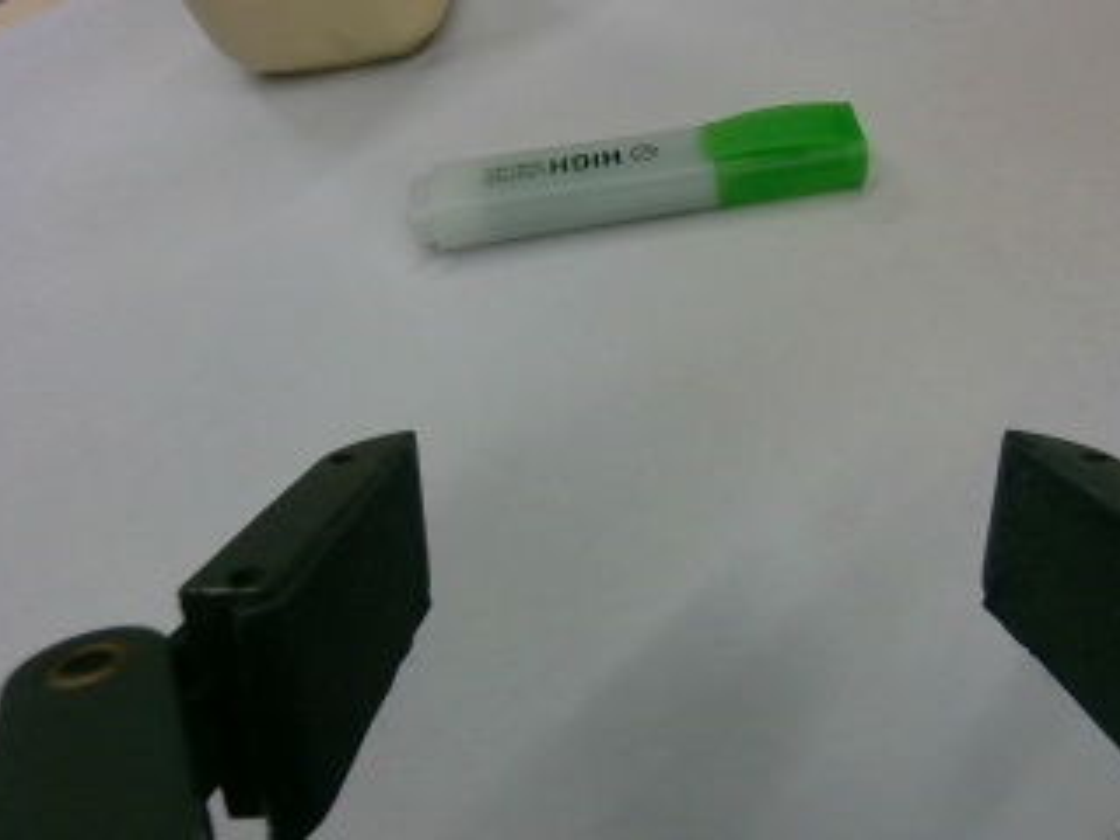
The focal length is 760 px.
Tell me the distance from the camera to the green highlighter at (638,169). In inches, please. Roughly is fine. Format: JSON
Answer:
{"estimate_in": 8}
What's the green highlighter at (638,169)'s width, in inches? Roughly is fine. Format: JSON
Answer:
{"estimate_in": 1}
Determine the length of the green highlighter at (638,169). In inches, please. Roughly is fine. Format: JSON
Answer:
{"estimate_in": 5}
